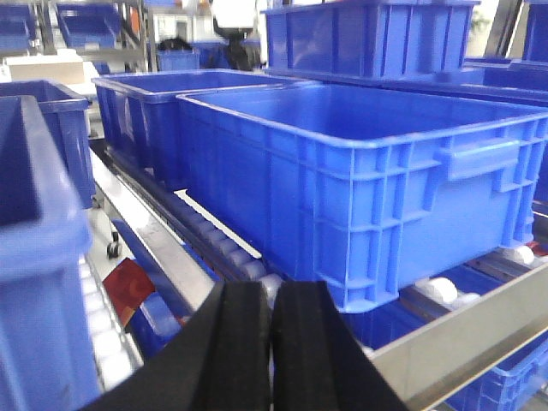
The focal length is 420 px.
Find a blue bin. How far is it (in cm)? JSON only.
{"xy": [345, 181], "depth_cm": 34.9}
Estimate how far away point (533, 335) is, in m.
0.463
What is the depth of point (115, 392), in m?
0.067
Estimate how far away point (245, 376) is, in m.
0.078
